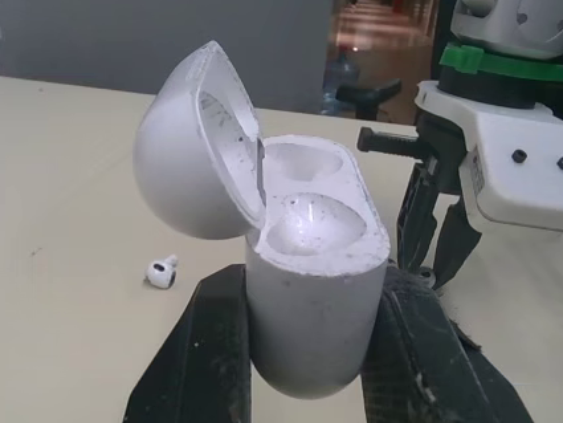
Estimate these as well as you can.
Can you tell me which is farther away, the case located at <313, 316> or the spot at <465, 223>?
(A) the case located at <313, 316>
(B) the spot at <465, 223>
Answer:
B
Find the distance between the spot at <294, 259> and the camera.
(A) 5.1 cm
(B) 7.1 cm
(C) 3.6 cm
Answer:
B
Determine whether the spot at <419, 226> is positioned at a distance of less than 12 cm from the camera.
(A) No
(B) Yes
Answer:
A
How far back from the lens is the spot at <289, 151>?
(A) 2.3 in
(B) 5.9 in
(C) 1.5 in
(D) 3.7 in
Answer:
D
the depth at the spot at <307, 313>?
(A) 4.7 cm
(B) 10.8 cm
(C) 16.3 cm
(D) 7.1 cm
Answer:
D
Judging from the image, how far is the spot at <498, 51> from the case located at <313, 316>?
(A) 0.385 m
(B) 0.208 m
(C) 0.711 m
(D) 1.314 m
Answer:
B
